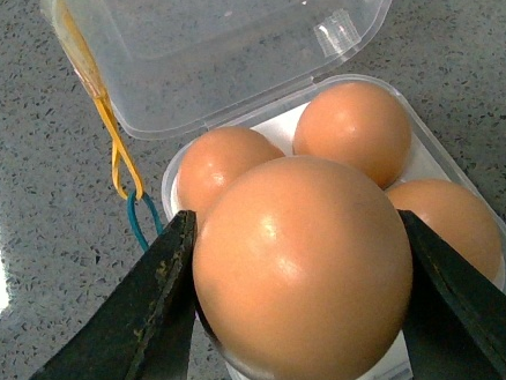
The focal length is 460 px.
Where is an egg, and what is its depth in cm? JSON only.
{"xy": [355, 124], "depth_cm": 15.1}
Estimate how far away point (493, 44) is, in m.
0.236
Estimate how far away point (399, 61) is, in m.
0.234
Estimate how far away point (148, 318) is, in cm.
6.7
